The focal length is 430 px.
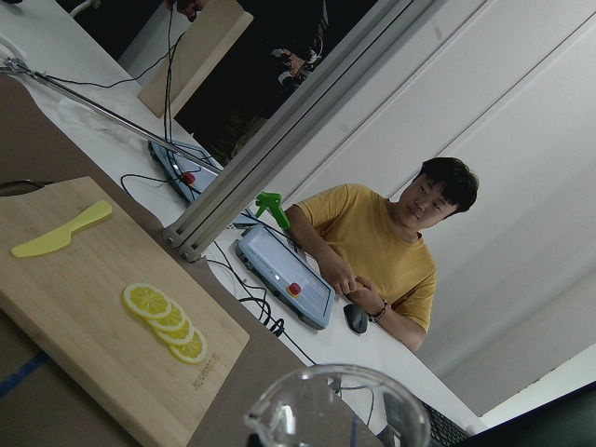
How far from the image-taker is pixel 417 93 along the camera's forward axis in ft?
7.680

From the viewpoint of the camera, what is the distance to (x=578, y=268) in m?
2.164

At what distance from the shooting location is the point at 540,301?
2259 millimetres

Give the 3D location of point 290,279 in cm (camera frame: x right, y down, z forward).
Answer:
(-2.3, 14.5, 107.8)

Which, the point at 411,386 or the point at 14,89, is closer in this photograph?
the point at 14,89

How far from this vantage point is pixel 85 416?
1.275 feet

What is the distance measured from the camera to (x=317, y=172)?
2535 mm

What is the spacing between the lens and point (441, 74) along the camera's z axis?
2.297m

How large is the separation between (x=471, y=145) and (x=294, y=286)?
1.759 m

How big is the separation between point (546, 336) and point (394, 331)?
1.191m

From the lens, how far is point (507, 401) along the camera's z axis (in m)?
2.019

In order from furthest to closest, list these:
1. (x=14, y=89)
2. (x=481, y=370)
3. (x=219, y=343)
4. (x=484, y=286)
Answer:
1. (x=484, y=286)
2. (x=481, y=370)
3. (x=14, y=89)
4. (x=219, y=343)

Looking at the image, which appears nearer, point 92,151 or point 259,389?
point 259,389

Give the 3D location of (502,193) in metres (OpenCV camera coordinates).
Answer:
(1.146, -0.163, 2.429)

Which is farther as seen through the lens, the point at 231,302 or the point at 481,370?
the point at 481,370

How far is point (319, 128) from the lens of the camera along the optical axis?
1.913 feet

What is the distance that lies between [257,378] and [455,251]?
219.3 centimetres

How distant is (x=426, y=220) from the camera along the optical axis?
4.797 ft

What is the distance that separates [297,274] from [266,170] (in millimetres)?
568

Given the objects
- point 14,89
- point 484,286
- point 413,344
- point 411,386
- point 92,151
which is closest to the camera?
point 14,89

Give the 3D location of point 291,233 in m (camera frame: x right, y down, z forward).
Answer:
(-0.023, 0.035, 1.350)

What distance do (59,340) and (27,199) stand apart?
18.7 cm

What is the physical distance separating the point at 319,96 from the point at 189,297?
0.322 meters
